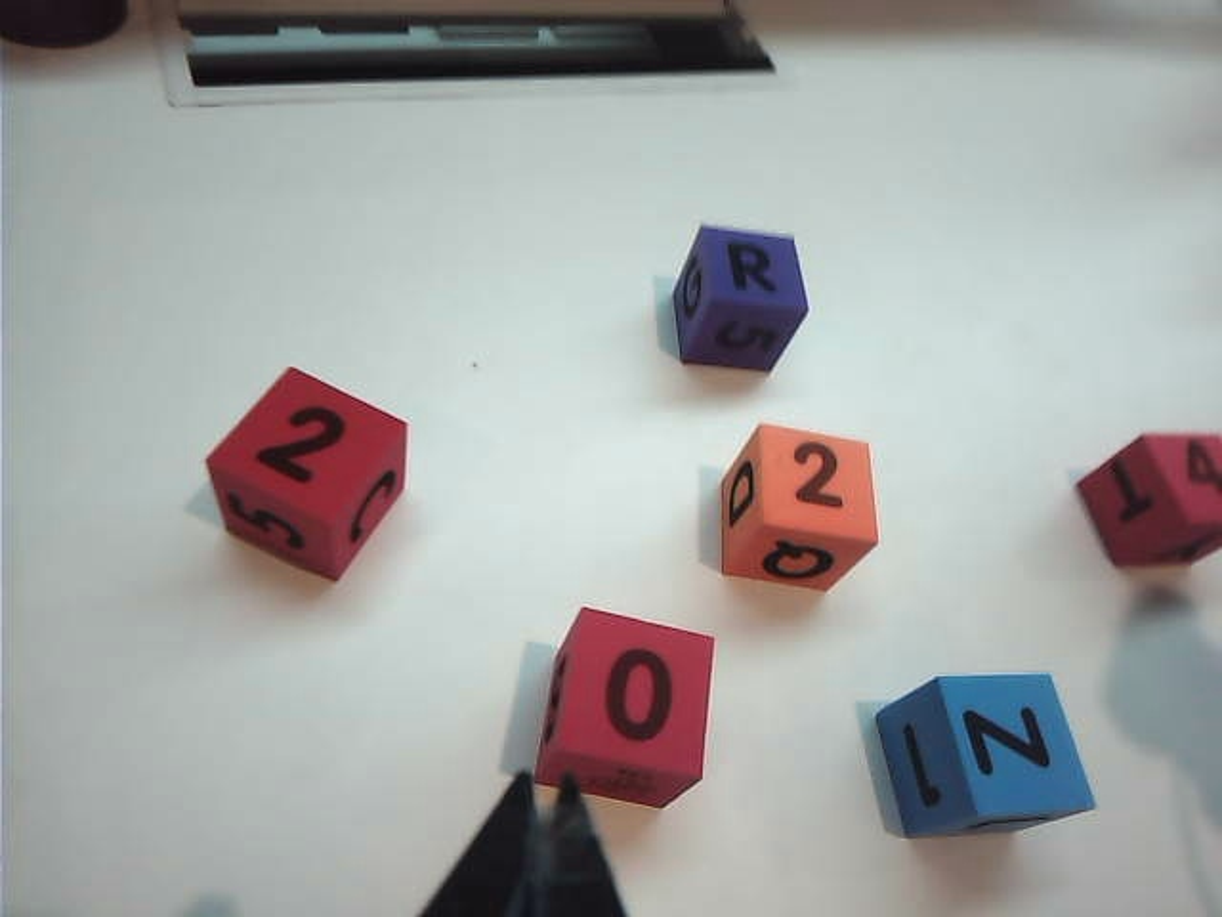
To get to the red cube at (x=1152, y=497), must the red block at (x=308, y=472) move right or left in the picture?
[a] left
[b] right
-> [b] right
Is the red block at (x=308, y=472) narrow enough to grasp if the fingers open to 1in?
[a] No
[b] Yes
-> [a] No
in this photo, which way does the orange block at (x=799, y=520) have to slide to end up at the red cube at (x=1152, y=497): right or left?
[a] left
[b] right
-> [b] right
Which way should someone move the blue block at (x=978, y=746) so it appears centred left-to-right in the photo, with the camera unchanged?
[a] right
[b] left
-> [b] left
Taking the purple block at (x=739, y=297) as reference, does the red cube at (x=1152, y=497) lie to the right or left of it in the picture?
[a] left
[b] right
-> [b] right
With an aperture of 2in, is the gripper wide enough for the orange block at (x=799, y=520)?
[a] Yes
[b] No
-> [b] No
is the red cube at (x=1152, y=497) down or up from the purple block at (x=739, y=297) in the photo? choose one
[a] down
[b] up
-> [a] down
Moving the purple block at (x=739, y=297) toward the red block at (x=308, y=472): up or down, as seen in the picture?
[a] down
[b] up
-> [a] down
